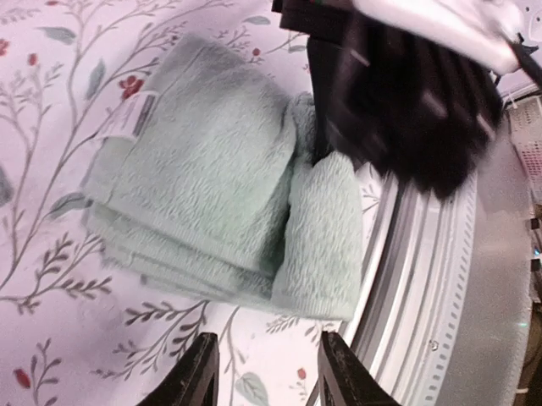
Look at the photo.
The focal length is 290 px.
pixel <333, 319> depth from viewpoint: 114 millimeters
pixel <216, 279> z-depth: 132 millimeters
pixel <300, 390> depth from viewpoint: 150 millimeters
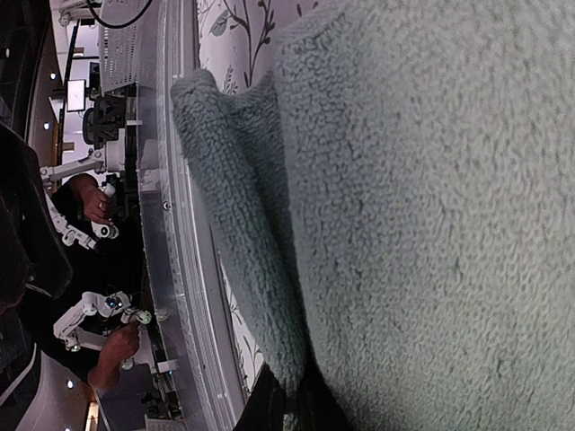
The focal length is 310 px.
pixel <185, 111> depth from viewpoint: 74 millimeters
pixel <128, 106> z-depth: 710 millimeters
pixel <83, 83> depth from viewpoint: 2925 millimeters
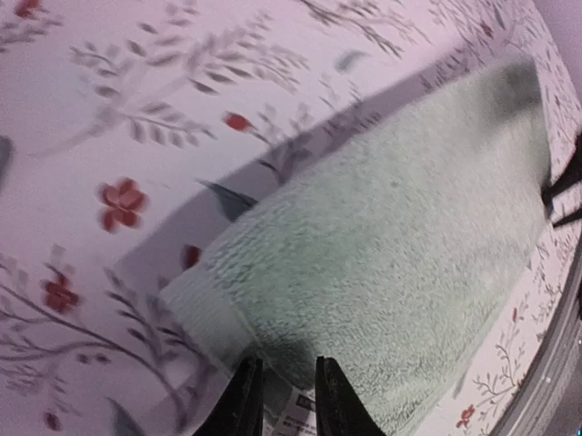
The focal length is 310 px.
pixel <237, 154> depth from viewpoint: 104 millimeters
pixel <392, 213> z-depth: 127 millimeters
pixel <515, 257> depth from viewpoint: 171 millimeters
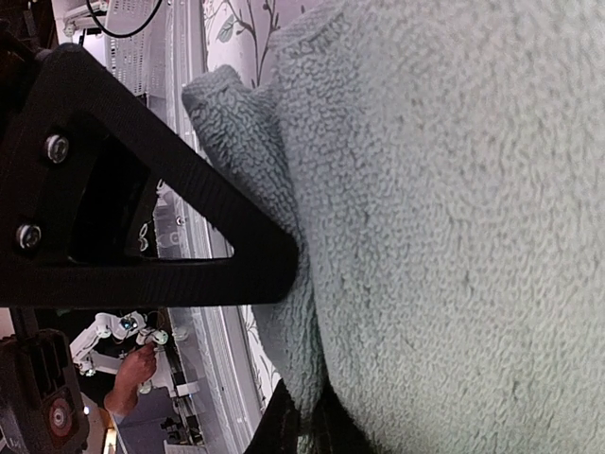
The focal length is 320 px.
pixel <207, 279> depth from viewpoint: 68 millimeters
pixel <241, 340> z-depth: 204 millimeters
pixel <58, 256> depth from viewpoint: 63 millimeters
